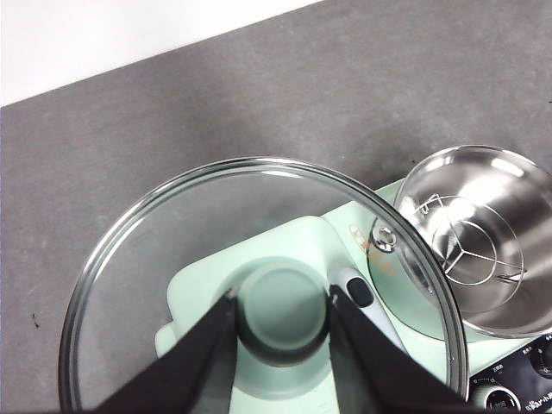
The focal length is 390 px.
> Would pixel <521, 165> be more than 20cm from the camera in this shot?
yes
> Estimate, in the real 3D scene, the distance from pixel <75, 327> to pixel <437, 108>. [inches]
Around 19.6in, point to point.
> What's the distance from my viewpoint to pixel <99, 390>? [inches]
15.0in, roughly.
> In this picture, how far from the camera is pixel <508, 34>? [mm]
The camera is 572mm from pixel <508, 34>.
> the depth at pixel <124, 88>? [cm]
It's roughly 51.2cm from the lens.
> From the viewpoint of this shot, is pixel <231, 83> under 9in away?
no
